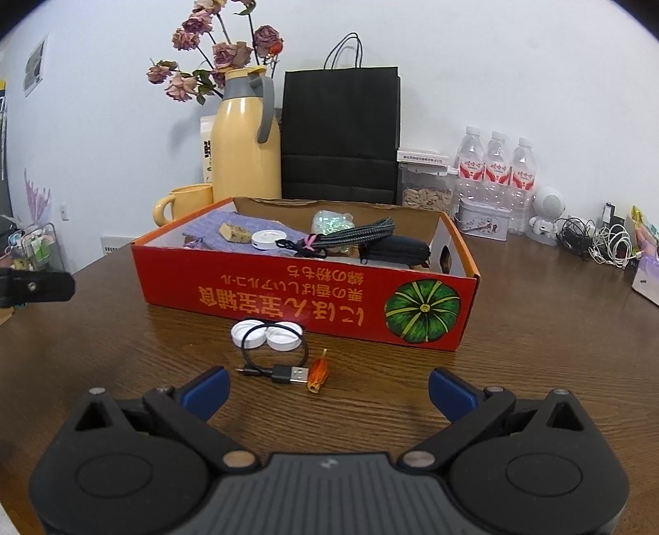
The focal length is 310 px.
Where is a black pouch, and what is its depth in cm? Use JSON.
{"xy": [396, 249], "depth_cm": 28.6}
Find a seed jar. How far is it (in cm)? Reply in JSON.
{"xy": [426, 189], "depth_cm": 55.8}
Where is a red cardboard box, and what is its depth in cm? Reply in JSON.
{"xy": [288, 295], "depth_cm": 25.1}
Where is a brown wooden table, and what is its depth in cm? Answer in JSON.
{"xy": [535, 349], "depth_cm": 24.6}
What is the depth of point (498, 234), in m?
0.545
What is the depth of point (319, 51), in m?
0.570
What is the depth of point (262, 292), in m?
0.255
